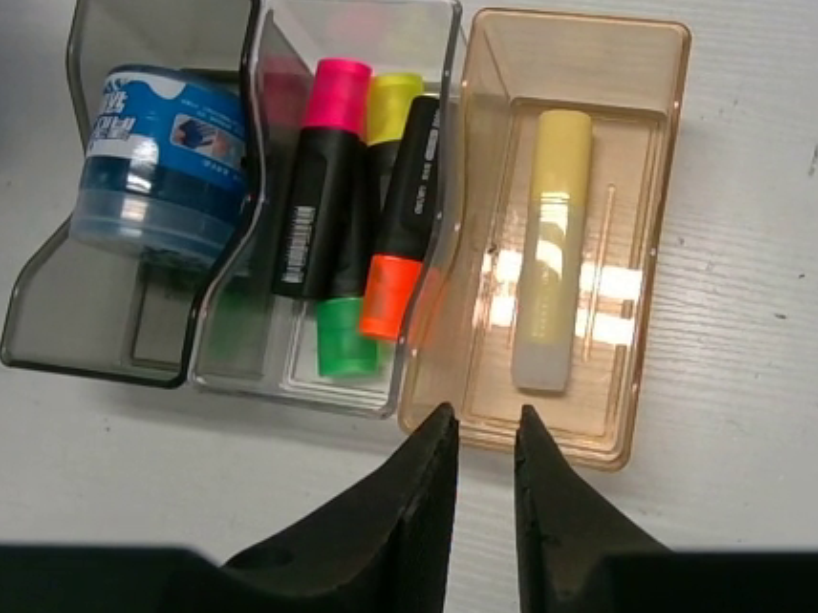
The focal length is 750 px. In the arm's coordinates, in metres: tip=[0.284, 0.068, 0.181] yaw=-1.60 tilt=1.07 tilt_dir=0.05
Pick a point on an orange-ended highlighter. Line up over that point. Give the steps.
Orange-ended highlighter: pixel (408, 222)
Going straight down, the gripper lands at: (562, 449)
Gap right in the image ≈ -0.059 m
Gap up in the image ≈ 0.090 m
Image right, in the arm's axes = (cos(yaw), sin(yaw)) = (cos(-1.60), sin(-1.60)) = (-0.029, -1.000)
Image up, in the arm's axes = (-sin(yaw), cos(yaw)) = (1.000, -0.029)
Move = gap right × image right + gap up × image up = -0.059 × (-0.029, -1.000) + 0.090 × (1.000, -0.029) = (0.092, 0.056) m
New position = tip + move = (0.284, 0.068) + (0.092, 0.056) = (0.376, 0.124) m
Distance to move = √(0.092² + 0.056²) = 0.108 m
Lined up to begin with (within 0.02 m)? 0.108 ≥ 0.02, so no
